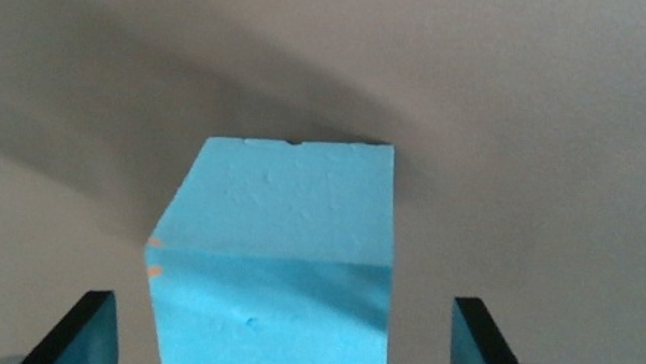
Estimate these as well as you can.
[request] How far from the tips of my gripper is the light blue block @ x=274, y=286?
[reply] 1.5in
